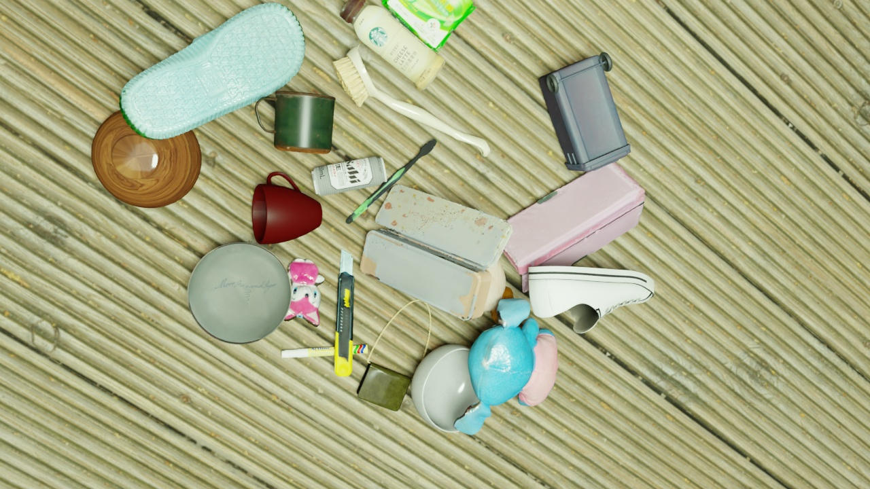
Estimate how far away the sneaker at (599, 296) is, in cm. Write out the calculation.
Edges: (528, 293), (654, 293)
Actual size parallel to the image plane ~ 19.4 cm
Size in the image = 654 - 528 = 126 px
Focal length ~ 620 px
Depth = focal length * actual size / size in the image = 620 * 19.4 / 126 = 95.5 cm
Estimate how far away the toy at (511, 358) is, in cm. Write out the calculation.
Edges: (502, 299), (474, 434)
Actual size parallel to the image plane ~ 21.3 cm
Size in the image = sqrt((502 - 474)**2 + (434 - 299)**2) = 138 px
Depth = focal length * actual size / size in the image = 620 * 21.3 / 138 = 95.7 cm
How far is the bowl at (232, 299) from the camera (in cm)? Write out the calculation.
Edges: (187, 291), (291, 291)
Actual size parallel to the image plane ~ 15.4 cm
Size in the image = 291 - 187 = 104 px
Depth = focal length * actual size / size in the image = 620 * 15.4 / 104 = 91.8 cm
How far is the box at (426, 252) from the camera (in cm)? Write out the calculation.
Edges: (366, 234), (506, 286)
Actual size parallel to the image plane ~ 21.7 cm
Size in the image = sqrt((506 - 366)**2 + (286 - 234)**2) = 149 px
Depth = focal length * actual size / size in the image = 620 * 21.7 / 149 = 90.3 cm
